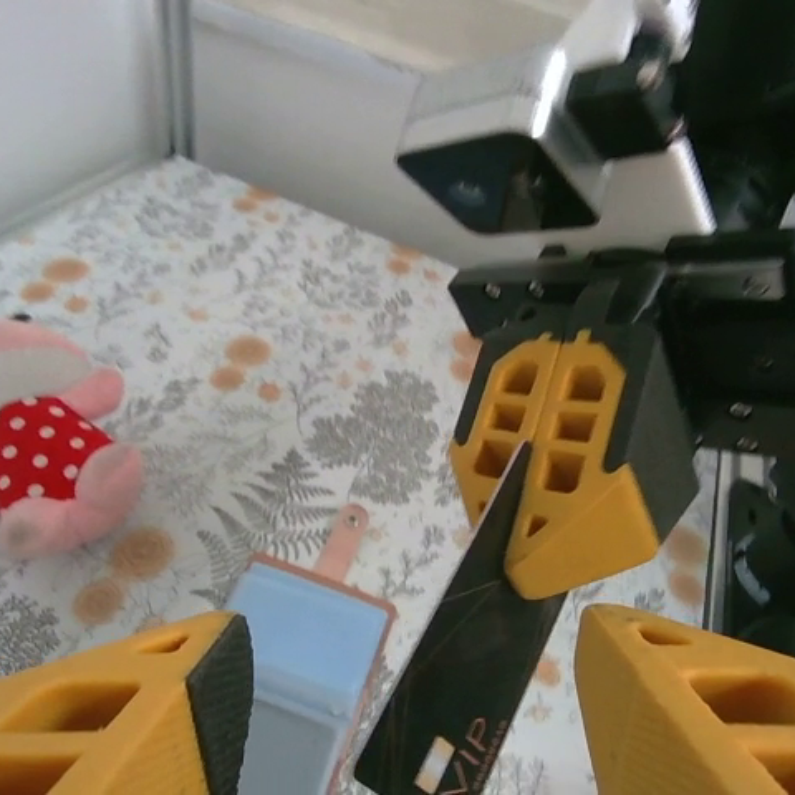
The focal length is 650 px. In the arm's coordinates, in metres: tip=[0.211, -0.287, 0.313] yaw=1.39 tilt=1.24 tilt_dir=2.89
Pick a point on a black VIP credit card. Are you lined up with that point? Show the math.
Black VIP credit card: at (436, 737)
Where the gripper would land, going straight down: (363, 763)
Offset right in the picture ≈ 0.016 m
Offset up in the picture ≈ 0.007 m
Picture right, in the arm's axes = (cos(yaw), sin(yaw)) = (cos(1.39), sin(1.39)) = (0.180, 0.984)
Picture up, in the arm's axes = (-sin(yaw), cos(yaw)) = (-0.984, 0.180)
Move = offset right * picture right + offset up * picture up = 0.016 * (0.180, 0.984) + 0.007 * (-0.984, 0.180) = (-0.004, 0.017) m
New position = tip + move = (0.211, -0.287) + (-0.004, 0.017) = (0.207, -0.270) m
Length of the move = sqrt((-0.004)^2 + 0.017^2) = 0.017 m
Lined up (within 0.02 m)? 0.017 < 0.02, so yes
